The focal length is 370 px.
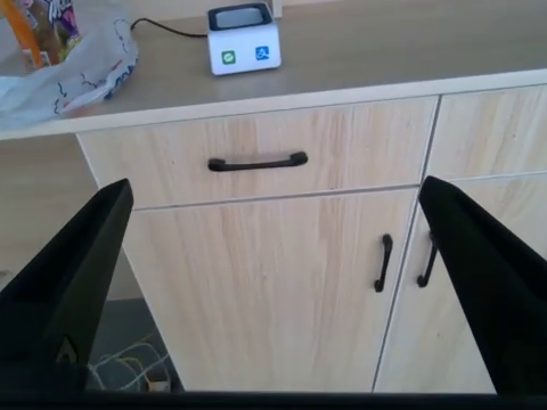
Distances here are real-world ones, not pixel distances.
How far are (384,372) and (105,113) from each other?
2.658 ft

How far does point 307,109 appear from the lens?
41.5 cm

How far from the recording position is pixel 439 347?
81.8 centimetres

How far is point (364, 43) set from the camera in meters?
0.57

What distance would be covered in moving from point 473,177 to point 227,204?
13.48 inches

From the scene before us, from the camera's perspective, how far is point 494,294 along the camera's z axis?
0.09 meters

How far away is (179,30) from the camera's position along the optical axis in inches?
27.62

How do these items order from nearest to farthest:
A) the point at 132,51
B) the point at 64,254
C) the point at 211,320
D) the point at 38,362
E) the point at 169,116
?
the point at 38,362 → the point at 64,254 → the point at 169,116 → the point at 132,51 → the point at 211,320

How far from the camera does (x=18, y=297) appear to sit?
70 millimetres

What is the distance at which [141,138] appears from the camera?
41.5 centimetres

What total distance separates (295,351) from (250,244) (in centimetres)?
31.7

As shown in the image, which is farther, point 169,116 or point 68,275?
point 169,116

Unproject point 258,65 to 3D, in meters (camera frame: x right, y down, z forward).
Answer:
(-0.021, -0.178, 0.470)

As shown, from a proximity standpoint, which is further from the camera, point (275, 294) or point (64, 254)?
point (275, 294)

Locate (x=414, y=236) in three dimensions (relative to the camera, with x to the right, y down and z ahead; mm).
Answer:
(213, 49, 579)

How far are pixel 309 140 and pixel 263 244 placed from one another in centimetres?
17.6

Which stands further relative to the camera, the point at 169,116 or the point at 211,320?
the point at 211,320

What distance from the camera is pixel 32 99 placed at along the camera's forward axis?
35.4cm

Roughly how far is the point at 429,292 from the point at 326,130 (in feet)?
1.33

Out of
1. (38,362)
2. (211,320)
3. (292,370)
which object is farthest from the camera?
(292,370)

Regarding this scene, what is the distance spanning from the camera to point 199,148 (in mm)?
434

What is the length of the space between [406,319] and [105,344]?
0.98m

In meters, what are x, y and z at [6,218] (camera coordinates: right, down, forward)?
(-0.807, 0.040, 1.052)
